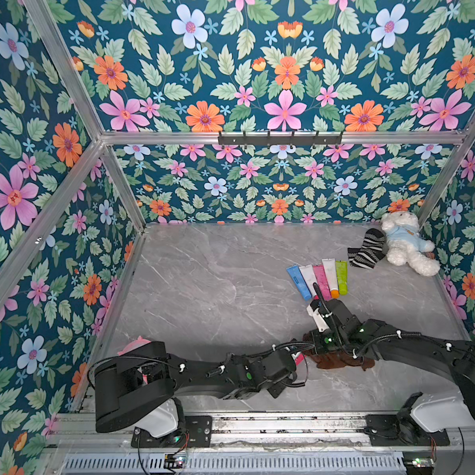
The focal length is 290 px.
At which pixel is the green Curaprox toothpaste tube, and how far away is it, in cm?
(342, 266), 108.0 cm
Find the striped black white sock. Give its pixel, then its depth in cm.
(374, 247), 111.9 cm
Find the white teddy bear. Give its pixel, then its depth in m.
(406, 246), 1.044 m
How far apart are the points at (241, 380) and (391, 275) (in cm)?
72.3
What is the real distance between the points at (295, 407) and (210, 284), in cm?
48.6
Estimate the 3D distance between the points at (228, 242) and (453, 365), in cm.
86.0
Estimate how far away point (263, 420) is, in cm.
77.7
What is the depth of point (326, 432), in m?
0.76
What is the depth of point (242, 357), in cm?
66.7
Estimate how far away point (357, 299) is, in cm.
99.9
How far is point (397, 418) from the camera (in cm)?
68.5
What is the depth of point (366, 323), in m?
0.68
